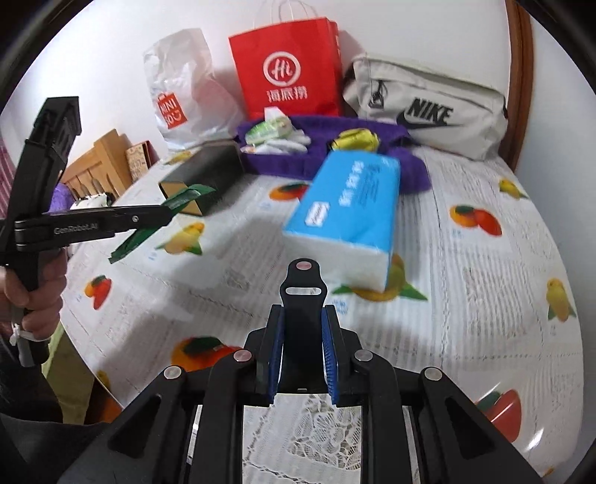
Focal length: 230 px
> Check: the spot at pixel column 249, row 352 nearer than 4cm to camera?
No
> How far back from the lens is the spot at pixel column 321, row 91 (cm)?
40.8cm
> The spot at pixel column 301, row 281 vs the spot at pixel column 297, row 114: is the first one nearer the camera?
Yes
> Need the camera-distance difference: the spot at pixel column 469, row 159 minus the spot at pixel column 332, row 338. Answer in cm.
26.0cm
